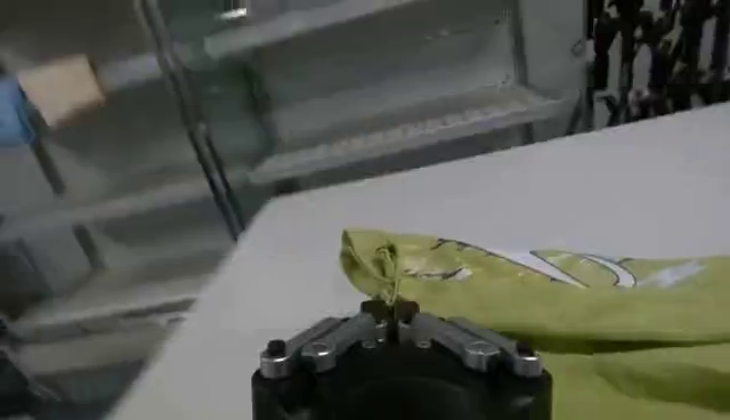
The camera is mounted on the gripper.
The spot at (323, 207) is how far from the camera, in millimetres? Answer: 581 mm or so.
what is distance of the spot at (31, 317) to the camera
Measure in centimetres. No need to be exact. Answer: 151 cm from the camera.
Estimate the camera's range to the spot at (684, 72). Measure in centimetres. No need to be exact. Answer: Its depth is about 107 cm.
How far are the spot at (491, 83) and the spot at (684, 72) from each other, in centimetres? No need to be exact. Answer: About 54 cm apart.
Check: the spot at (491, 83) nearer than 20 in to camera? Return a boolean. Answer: false
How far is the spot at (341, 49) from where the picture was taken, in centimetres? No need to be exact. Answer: It's 131 cm away.
